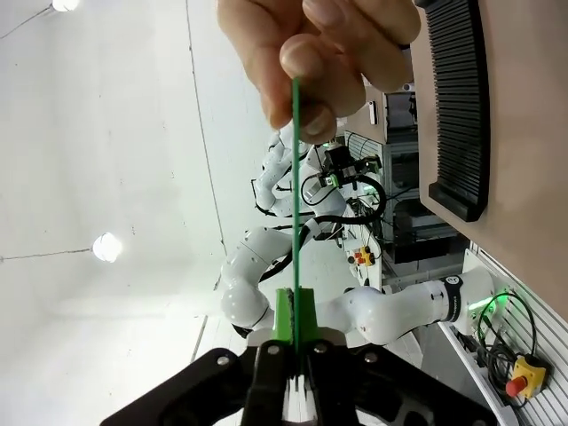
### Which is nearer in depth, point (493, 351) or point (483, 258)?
Point (493, 351).

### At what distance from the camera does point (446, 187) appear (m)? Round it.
Around 0.6 meters.

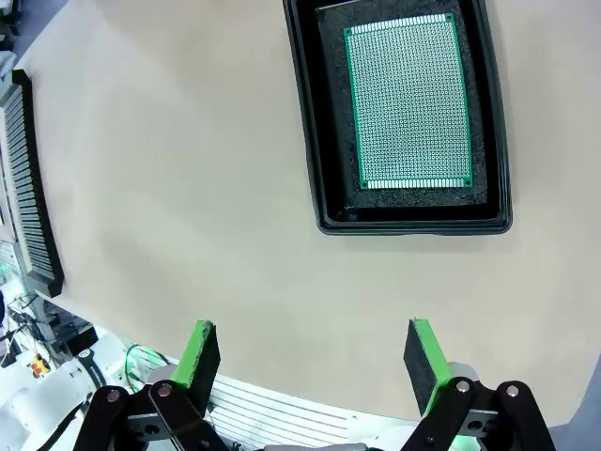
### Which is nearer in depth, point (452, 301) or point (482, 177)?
Point (482, 177).

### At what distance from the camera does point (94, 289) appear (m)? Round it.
Around 0.4 meters.

